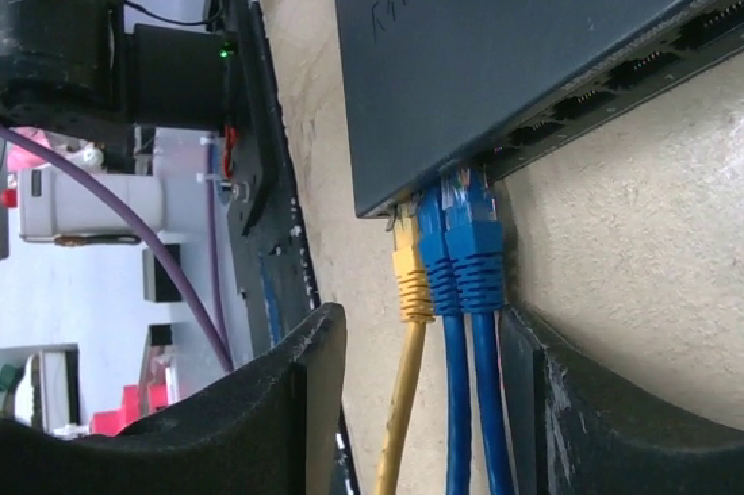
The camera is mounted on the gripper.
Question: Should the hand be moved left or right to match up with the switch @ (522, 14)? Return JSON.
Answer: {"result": "right"}

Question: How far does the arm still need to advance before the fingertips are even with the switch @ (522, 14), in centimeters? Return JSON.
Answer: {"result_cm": 2.4}

